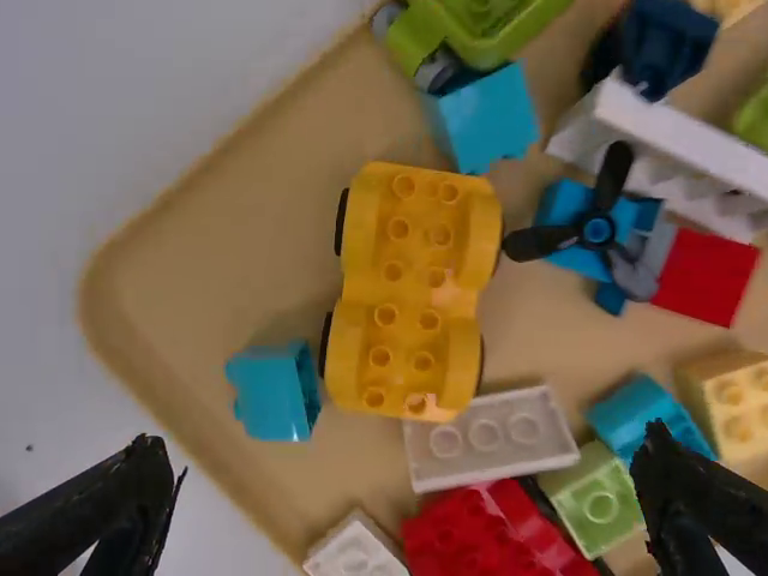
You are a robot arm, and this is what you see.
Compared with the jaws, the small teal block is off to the left.
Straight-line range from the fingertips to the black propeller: 126 millimeters.
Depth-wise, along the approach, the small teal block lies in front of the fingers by 73 millimeters.
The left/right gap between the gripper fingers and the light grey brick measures 40 millimeters to the right.
